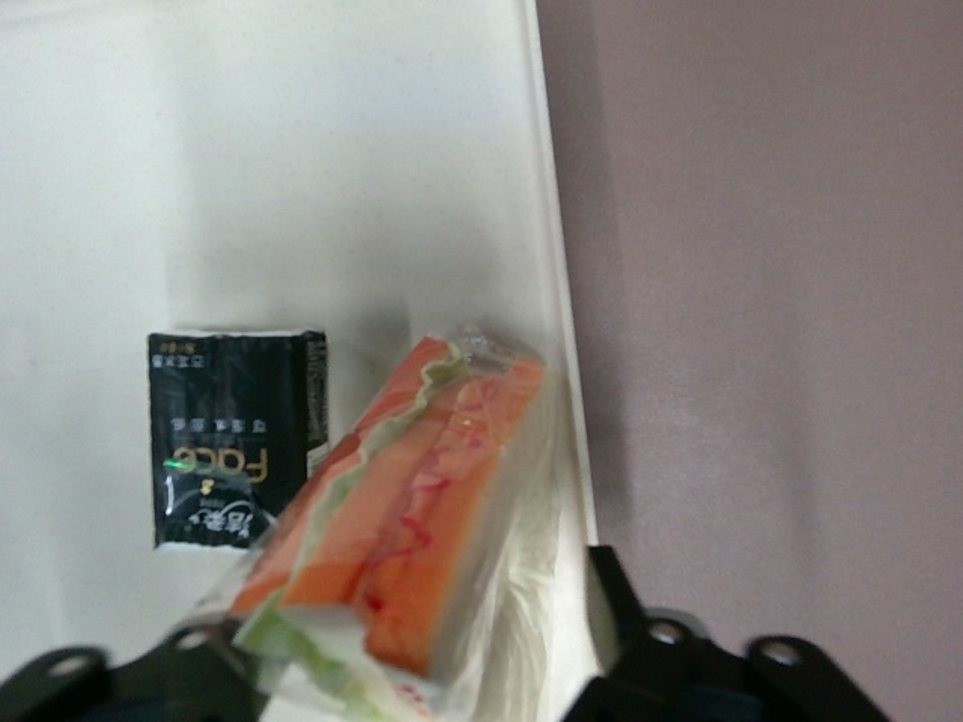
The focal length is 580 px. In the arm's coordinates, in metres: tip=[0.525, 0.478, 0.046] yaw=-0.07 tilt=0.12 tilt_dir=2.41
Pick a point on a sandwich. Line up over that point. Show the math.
Sandwich: pixel (408, 506)
Spot straight below the gripper: (451, 560)
Gap right in the image ≈ -0.003 m
Gap up in the image ≈ 0.025 m
Image right, in the arm's axes = (cos(yaw), sin(yaw)) = (cos(-0.07), sin(-0.07)) = (0.998, -0.070)
Image up, in the arm's axes = (-sin(yaw), cos(yaw)) = (0.070, 0.998)
Move = gap right × image right + gap up × image up = -0.003 × (0.998, -0.070) + 0.025 × (0.070, 0.998) = (-0.001, 0.025) m
New position = tip + move = (0.525, 0.478) + (-0.001, 0.025) = (0.524, 0.503) m
Distance to move = √((-0.001)² + 0.025²) = 0.025 m
Lined up before moving (within 0.02 m)? 0.025 ≥ 0.02, so no
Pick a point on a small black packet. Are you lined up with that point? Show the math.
Small black packet: pixel (233, 436)
Spot straight below the gripper: (451, 560)
Gap right in the image ≈ -0.072 m
Gap up in the image ≈ 0.030 m
Image right, in the arm's axes = (cos(yaw), sin(yaw)) = (cos(-0.07), sin(-0.07)) = (0.998, -0.070)
Image up, in the arm's axes = (-sin(yaw), cos(yaw)) = (0.070, 0.998)
Move = gap right × image right + gap up × image up = -0.072 × (0.998, -0.070) + 0.030 × (0.070, 0.998) = (-0.070, 0.035) m
New position = tip + move = (0.525, 0.478) + (-0.070, 0.035) = (0.455, 0.513) m
Distance to move = √((-0.070)² + 0.035²) = 0.078 m
Lined up (within 0.02 m)? 0.078 ≥ 0.02, so no
